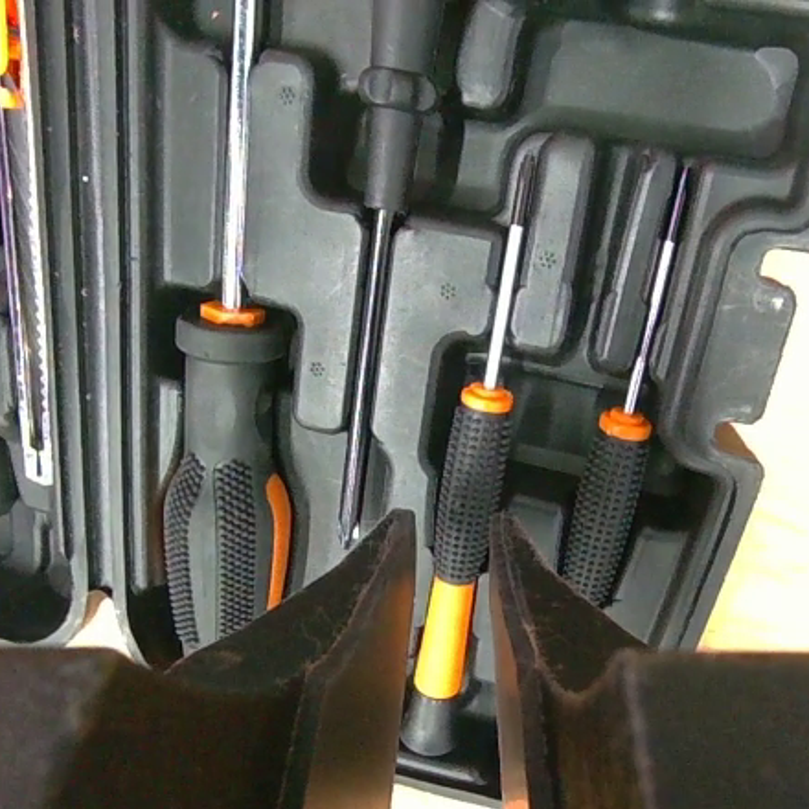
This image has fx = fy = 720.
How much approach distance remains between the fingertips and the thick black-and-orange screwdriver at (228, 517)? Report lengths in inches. 0.5 inches.
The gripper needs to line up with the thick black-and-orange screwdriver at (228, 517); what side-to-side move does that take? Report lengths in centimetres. Something like 5.4 centimetres to the left.
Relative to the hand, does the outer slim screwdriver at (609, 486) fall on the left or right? Right for the outer slim screwdriver at (609, 486).
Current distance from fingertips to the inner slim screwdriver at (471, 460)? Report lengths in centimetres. It measures 1.6 centimetres.
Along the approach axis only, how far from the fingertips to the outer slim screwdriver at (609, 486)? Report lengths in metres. Approx. 0.009 metres.
